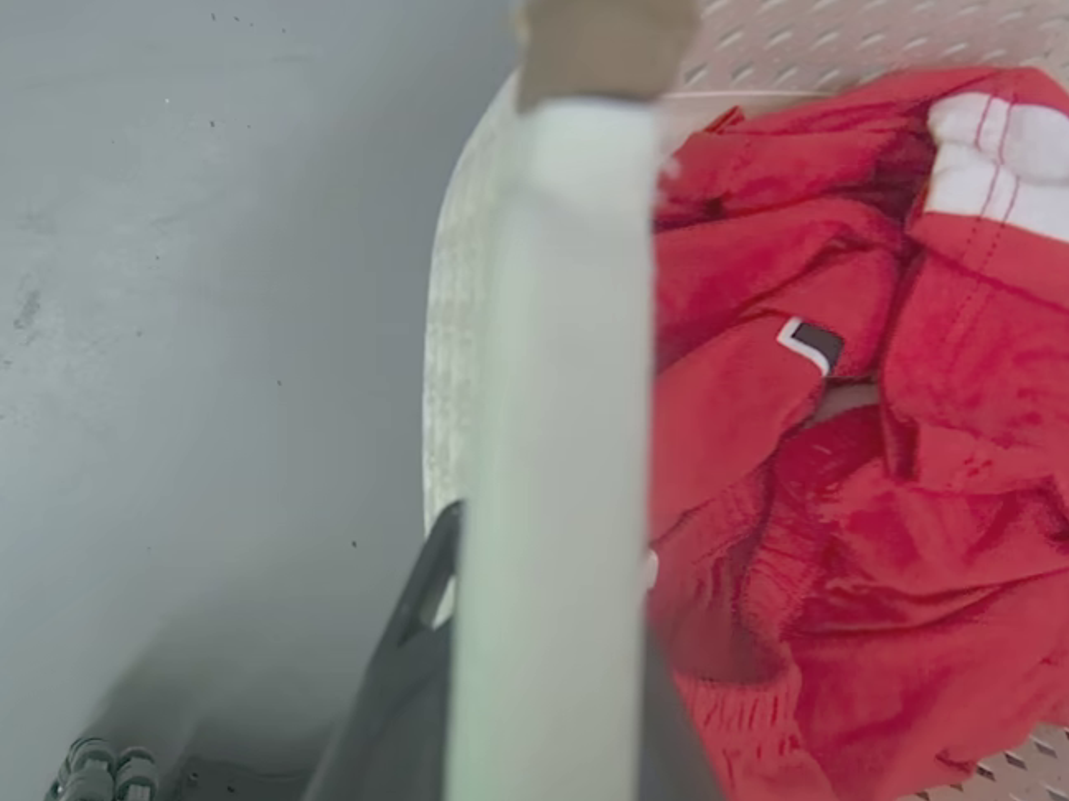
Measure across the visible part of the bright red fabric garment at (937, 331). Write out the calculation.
Actual size ≈ 18.3 cm
Edge pixels: (870, 81), (1043, 726)
Apparent size = sqrt((1043 - 870)^2 + (726 - 81)^2) = 668 px
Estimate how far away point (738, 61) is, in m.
0.21
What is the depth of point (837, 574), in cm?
21.5
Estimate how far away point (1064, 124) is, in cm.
19.4
